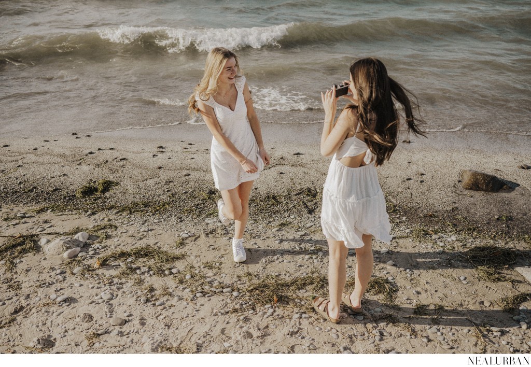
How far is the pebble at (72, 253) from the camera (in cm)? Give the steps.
Edge pixels: (62, 256), (80, 250)
Actual size: about 19.6 cm
Size in pixels = sqrt((80 - 62)^2 + (256 - 250)^2) = 19 px
Focal length: about 400 px
Depth = focal length * actual size / size in pixels = 400 * 19.6 / 19 = 412.6 cm
